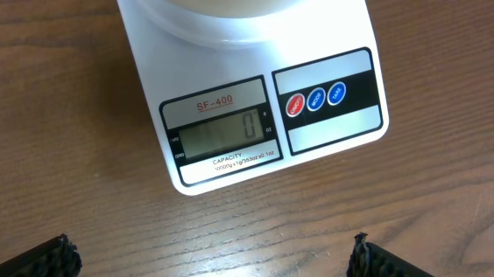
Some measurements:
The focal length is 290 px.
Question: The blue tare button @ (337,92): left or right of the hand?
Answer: right

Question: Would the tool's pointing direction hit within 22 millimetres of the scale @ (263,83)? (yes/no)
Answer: No

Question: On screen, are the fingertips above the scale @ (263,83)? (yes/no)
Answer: No

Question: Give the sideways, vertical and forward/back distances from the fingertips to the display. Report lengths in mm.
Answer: right by 7 / up by 6 / forward by 98

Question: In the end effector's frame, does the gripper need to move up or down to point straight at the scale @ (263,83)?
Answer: up

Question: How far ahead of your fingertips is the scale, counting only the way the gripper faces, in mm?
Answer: 111

